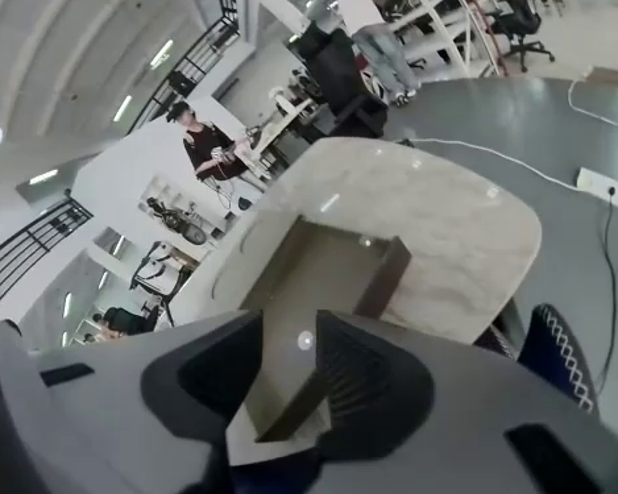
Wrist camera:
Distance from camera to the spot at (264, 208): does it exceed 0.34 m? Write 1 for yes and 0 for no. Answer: 1
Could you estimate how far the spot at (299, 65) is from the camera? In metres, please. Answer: 4.27 m
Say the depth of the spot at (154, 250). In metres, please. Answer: 3.51 m
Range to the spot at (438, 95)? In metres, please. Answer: 1.35 m
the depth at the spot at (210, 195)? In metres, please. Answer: 3.76 m
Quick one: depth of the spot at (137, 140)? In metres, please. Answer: 2.67 m
